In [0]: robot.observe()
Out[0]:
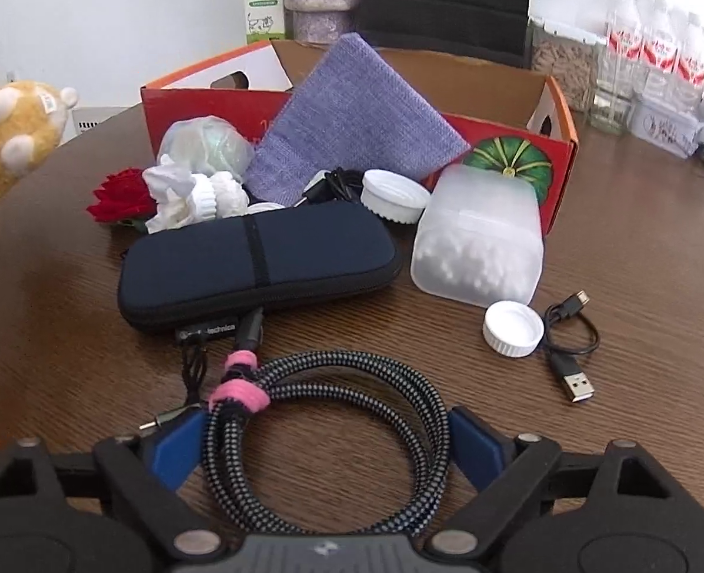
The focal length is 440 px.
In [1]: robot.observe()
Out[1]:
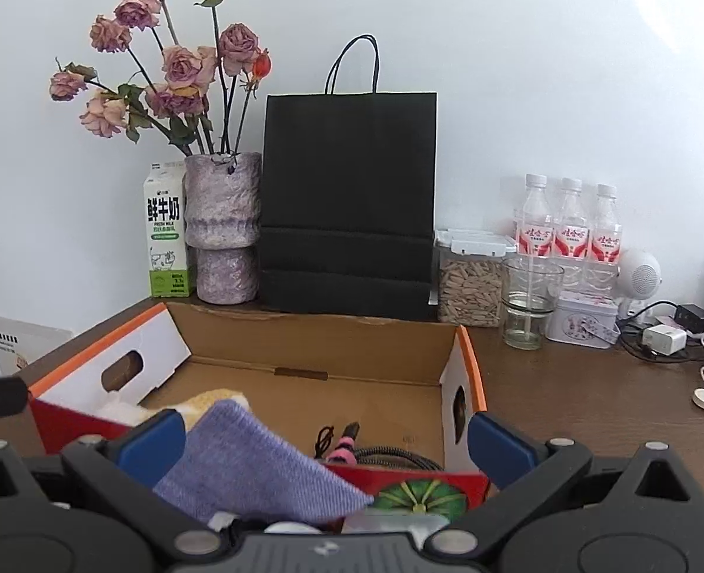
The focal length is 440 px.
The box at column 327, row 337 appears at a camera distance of 0.448 meters.
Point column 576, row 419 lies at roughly 0.379 meters from the camera.
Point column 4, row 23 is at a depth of 0.732 meters.
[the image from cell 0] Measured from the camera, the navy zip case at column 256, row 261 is 0.199 meters away.
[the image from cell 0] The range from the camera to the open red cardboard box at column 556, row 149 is 0.233 meters.
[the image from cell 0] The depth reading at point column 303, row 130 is 0.276 meters.
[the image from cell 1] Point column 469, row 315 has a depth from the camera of 0.617 meters.
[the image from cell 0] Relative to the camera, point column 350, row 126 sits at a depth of 0.261 meters.
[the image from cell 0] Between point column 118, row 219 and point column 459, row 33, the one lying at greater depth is point column 459, row 33.
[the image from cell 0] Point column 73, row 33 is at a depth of 0.909 meters.
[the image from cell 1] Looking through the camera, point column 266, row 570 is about 0.047 meters away.
